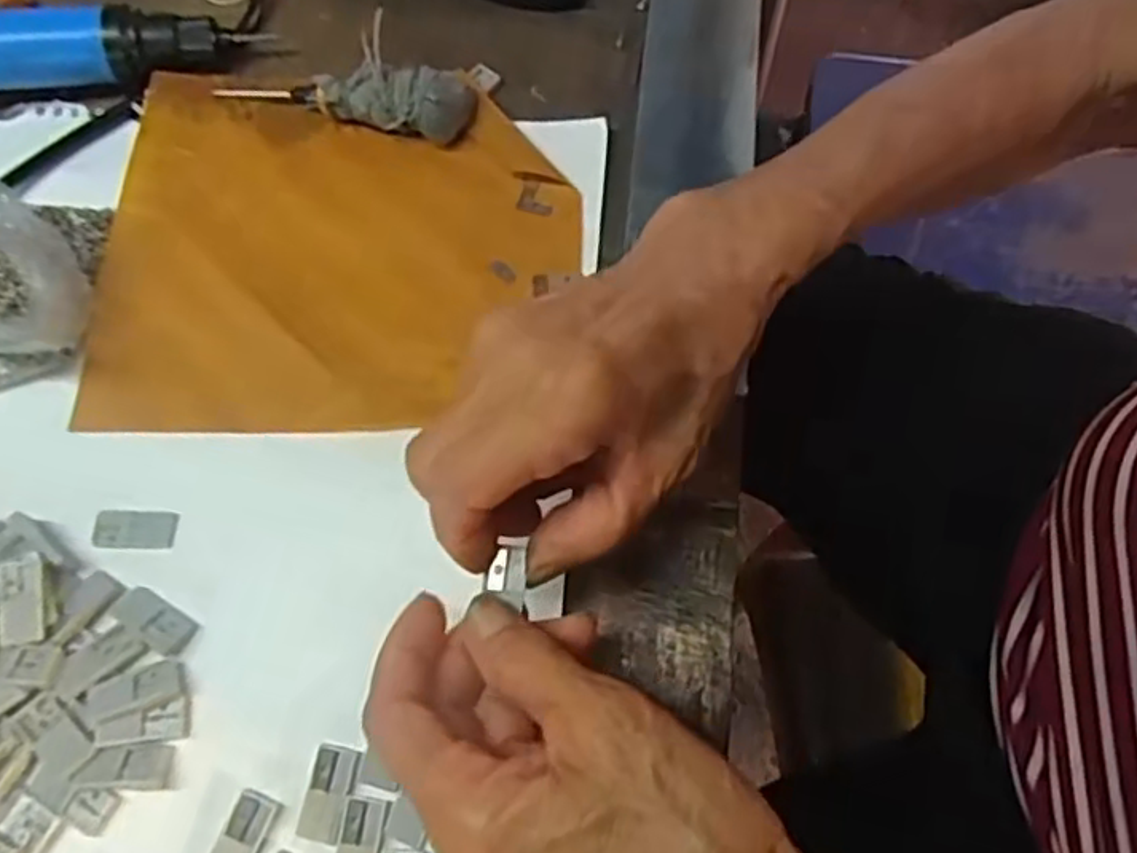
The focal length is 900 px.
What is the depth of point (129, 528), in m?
0.324
